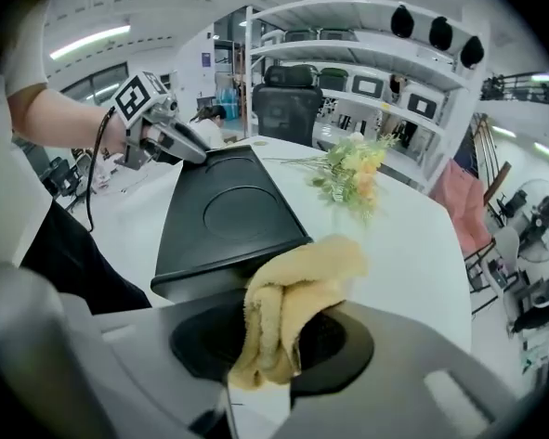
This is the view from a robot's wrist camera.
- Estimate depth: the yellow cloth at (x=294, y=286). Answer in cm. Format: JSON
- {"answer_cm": 8.7}
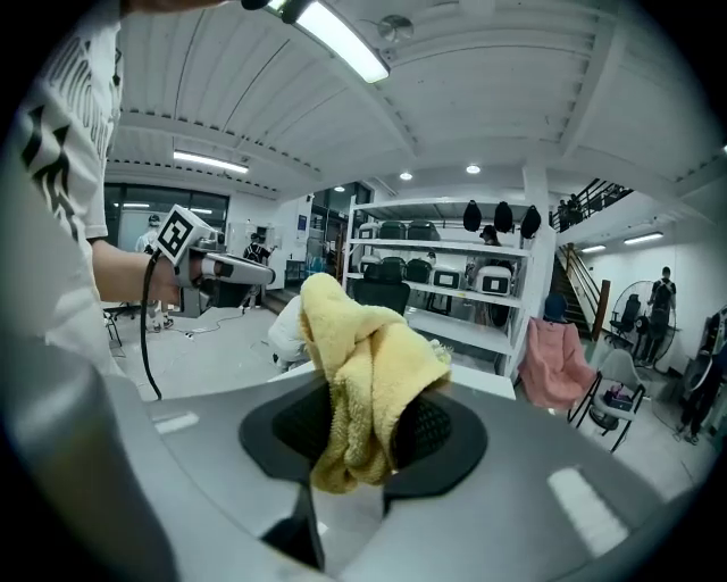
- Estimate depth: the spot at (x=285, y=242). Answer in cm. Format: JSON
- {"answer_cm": 465.4}
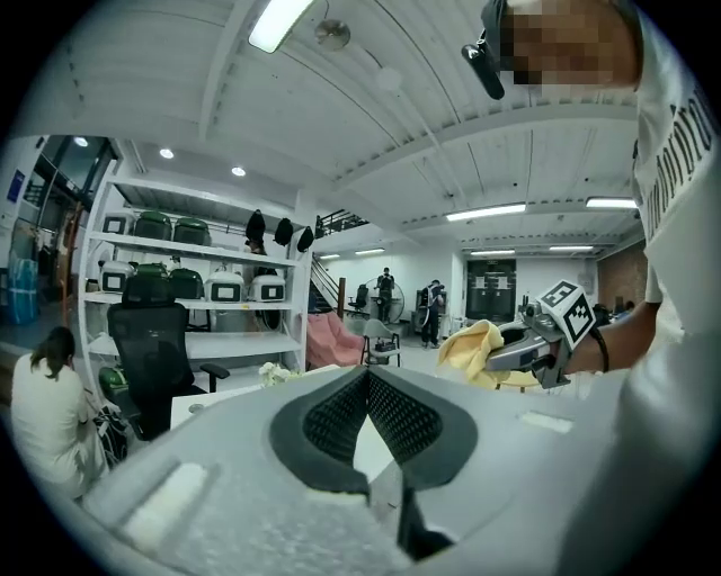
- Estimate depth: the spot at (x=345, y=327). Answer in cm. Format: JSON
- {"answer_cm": 238.3}
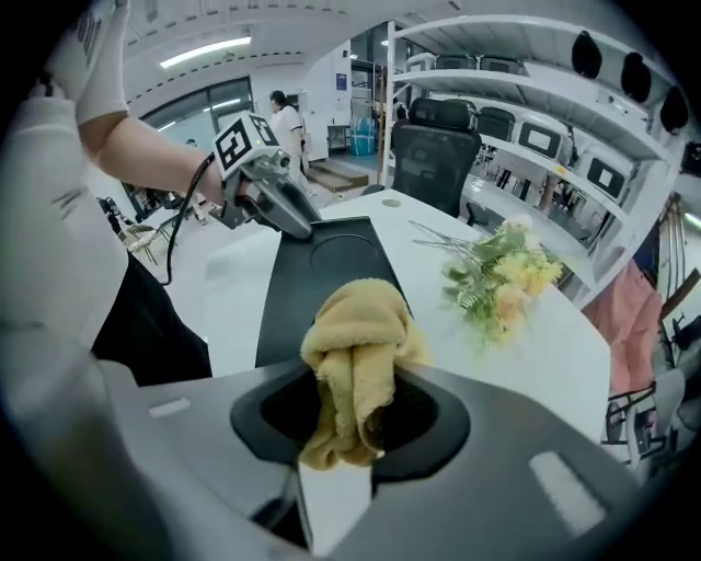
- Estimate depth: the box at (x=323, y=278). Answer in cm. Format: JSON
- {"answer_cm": 18.0}
